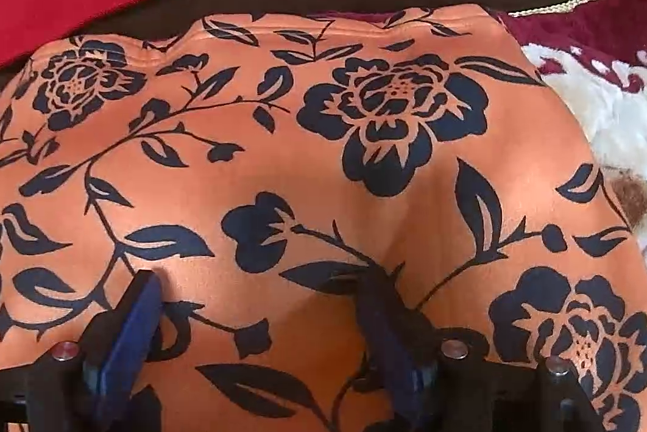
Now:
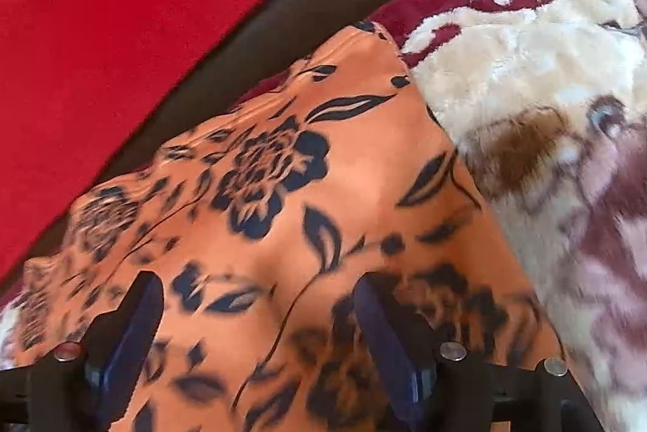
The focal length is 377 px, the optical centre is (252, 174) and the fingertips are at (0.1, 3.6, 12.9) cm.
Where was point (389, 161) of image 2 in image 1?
[550, 145]
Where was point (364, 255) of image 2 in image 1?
[526, 244]
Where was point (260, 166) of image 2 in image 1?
[393, 95]
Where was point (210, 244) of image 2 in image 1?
[307, 178]
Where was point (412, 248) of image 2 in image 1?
[573, 251]
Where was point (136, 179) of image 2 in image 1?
[144, 48]
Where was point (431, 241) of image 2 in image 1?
[589, 250]
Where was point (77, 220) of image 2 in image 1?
[37, 68]
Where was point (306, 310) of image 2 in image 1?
[455, 301]
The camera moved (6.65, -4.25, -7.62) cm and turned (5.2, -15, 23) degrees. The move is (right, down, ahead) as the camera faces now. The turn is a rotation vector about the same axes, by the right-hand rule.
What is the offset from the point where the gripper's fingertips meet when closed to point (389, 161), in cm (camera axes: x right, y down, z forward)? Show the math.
In image 1: (550, 145)
Lens distortion: too large to triangulate
Depth by eye ≈ 15.2 cm
Right of the camera ≈ 5.8 cm
Down from the camera ≈ -0.5 cm
From the fingertips = (right, down, depth) − fingertips = (5.8, -0.5, 15.2) − (0.1, 3.6, 12.9) = (5.7, -4.1, 2.3) cm
Between the fingers? no
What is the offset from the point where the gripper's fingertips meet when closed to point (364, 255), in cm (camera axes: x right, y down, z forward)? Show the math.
In image 1: (526, 244)
Lens distortion: too large to triangulate
Depth by eye ≈ 13.8 cm
Right of the camera ≈ 4.3 cm
Down from the camera ≈ 3.1 cm
From the fingertips = (right, down, depth) − fingertips = (4.3, 3.1, 13.8) − (0.1, 3.6, 12.9) = (4.2, -0.5, 0.9) cm
Between the fingers? maybe
